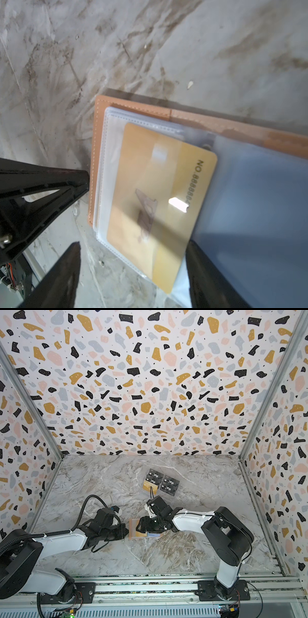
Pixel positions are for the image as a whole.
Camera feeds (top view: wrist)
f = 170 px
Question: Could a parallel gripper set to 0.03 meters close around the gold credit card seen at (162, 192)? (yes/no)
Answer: No.

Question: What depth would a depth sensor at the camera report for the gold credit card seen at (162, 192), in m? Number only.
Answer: 0.100

